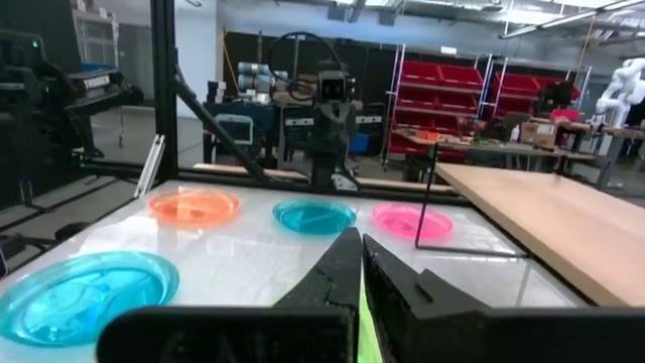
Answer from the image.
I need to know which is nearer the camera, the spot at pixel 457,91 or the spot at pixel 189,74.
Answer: the spot at pixel 457,91
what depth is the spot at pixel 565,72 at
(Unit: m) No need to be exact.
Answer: 4.2 m
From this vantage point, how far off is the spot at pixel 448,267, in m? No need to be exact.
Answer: 0.5 m
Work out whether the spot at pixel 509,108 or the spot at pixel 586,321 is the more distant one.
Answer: the spot at pixel 509,108
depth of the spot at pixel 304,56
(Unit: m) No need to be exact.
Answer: 4.4 m
